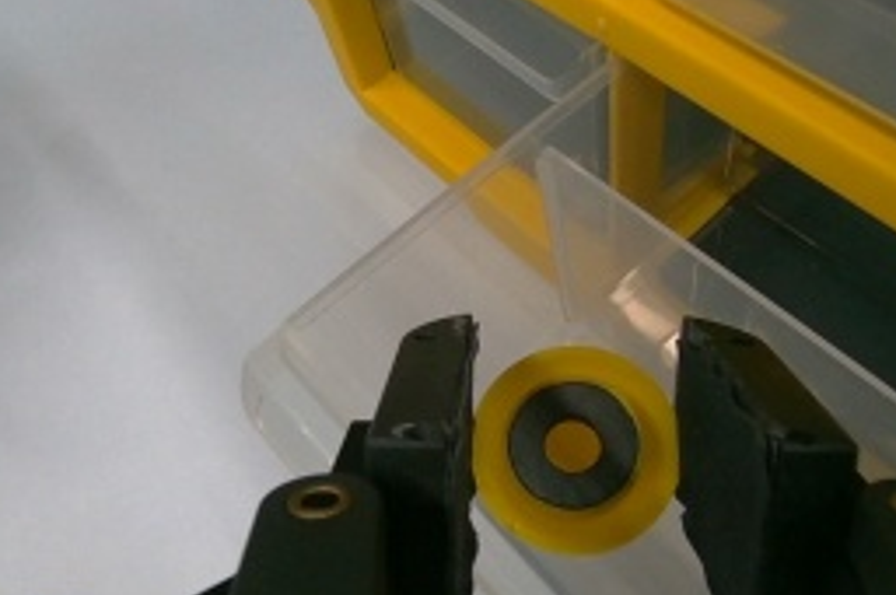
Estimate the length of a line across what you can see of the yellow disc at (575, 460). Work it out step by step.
True size ≈ 2.3 cm
Edge pixels: (575, 348), (575, 551)
Apparent size = 551 − 348 = 203 px
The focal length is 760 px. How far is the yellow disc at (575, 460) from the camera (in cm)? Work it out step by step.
Distance from the camera = focal length × true size ÷ apparent size = 760 × 2.3 ÷ 203 = 8.6 cm
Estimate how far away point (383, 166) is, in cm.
29.8
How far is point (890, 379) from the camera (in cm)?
20.6
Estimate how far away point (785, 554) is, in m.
0.072
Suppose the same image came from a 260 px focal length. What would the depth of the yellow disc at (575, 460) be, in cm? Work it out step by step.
Distance from the camera = focal length × true size ÷ apparent size = 260 × 2.3 ÷ 203 = 2.9 cm
